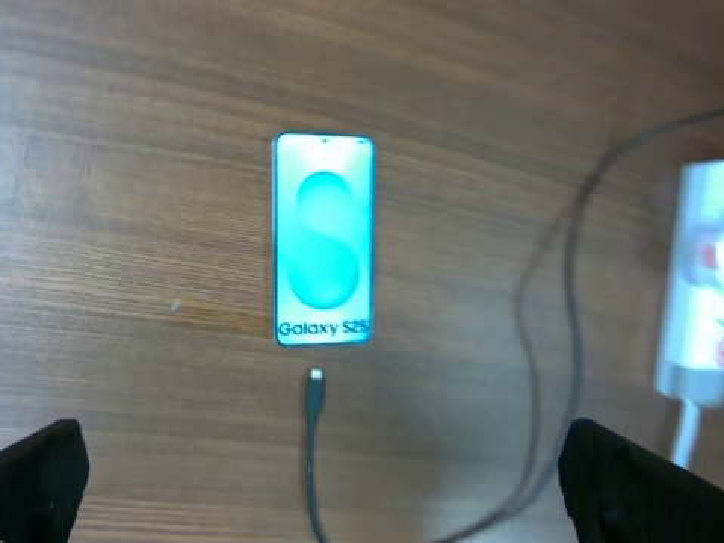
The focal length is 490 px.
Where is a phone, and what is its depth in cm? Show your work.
Pixel: (324, 167)
Edges: (323, 133), (323, 344)
Apparent size = 344 − 133 = 211 px
Physical size ≈ 14.5 cm
Depth = focal length × physical size ÷ apparent size = 490 × 14.5 ÷ 211 = 33.7 cm
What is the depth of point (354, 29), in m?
0.341
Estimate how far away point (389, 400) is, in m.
0.368
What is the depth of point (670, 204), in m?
0.418
